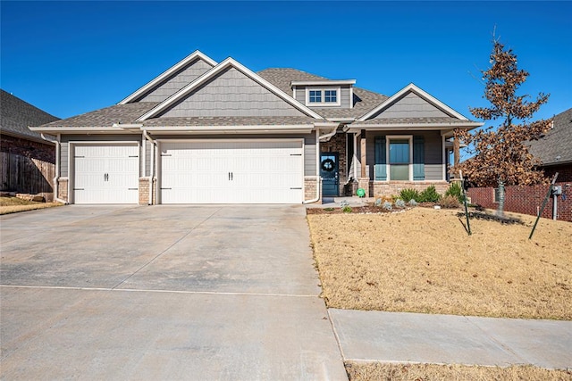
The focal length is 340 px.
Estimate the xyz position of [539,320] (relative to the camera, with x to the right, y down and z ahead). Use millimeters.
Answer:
(3113, 1603, 4188)

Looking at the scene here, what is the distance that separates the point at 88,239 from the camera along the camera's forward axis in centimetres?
756

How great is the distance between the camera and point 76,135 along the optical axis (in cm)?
1419

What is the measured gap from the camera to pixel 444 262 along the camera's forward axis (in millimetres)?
6266

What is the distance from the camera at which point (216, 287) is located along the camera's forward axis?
490 cm

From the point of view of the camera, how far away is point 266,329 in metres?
3.62

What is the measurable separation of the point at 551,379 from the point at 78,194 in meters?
15.7

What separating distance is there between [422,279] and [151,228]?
648 centimetres

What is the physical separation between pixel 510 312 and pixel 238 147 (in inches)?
422

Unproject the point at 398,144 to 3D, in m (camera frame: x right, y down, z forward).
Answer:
(5.46, -2.26, 16.58)

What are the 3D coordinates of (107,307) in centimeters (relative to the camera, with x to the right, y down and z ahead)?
(-216, 142, 413)

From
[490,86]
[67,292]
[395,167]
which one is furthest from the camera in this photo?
[395,167]

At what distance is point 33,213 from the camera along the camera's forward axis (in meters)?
11.4

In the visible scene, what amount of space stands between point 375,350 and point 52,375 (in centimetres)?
279

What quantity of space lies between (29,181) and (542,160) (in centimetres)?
2718

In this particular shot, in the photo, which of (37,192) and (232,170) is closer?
(232,170)

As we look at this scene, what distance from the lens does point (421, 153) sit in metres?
16.5

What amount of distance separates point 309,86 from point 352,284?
1542 centimetres

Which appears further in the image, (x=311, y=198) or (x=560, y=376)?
(x=311, y=198)

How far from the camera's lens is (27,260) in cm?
600

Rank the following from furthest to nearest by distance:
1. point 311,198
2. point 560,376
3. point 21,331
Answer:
point 311,198 → point 21,331 → point 560,376

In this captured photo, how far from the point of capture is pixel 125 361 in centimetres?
297

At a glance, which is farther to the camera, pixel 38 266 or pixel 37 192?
pixel 37 192
